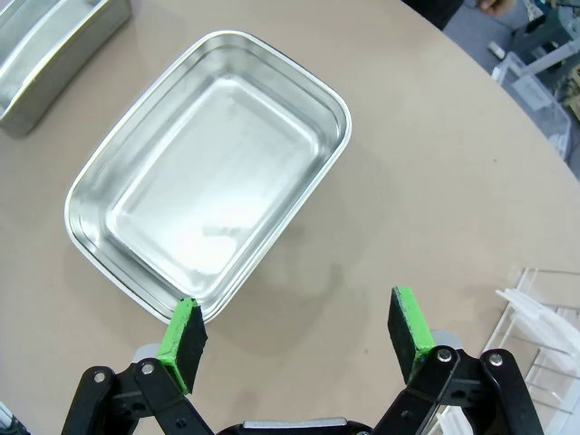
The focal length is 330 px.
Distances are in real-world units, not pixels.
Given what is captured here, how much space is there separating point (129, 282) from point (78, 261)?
0.070 metres

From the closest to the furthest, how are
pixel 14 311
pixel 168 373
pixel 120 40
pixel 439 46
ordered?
1. pixel 168 373
2. pixel 14 311
3. pixel 120 40
4. pixel 439 46

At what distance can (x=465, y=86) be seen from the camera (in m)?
0.290

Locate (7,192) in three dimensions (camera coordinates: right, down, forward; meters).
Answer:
(-0.258, -0.030, 0.220)

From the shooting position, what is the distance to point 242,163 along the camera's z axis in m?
0.252

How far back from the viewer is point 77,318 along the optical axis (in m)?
0.223

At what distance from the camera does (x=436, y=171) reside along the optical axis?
276mm

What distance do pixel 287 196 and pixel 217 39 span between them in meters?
0.128

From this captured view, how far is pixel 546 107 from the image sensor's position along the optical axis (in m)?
1.314

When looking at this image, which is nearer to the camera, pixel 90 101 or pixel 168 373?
pixel 168 373

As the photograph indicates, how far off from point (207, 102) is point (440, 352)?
243 millimetres

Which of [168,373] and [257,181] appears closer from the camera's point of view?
[168,373]

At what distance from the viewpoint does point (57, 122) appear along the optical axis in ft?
0.759

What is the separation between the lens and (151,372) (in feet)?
0.286

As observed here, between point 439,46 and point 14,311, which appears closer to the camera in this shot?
point 14,311

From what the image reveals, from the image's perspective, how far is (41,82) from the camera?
19.4 cm

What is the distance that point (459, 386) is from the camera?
8.4cm

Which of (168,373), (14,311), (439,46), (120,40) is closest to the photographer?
(168,373)

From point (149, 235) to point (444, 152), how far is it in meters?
0.266

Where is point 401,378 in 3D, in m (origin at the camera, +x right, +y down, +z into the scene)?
(0.098, 0.134, 0.256)

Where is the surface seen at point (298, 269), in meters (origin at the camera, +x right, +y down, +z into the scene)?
(0.006, 0.034, 0.252)

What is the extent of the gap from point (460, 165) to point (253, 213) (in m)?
0.198

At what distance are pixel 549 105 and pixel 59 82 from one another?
201.6cm
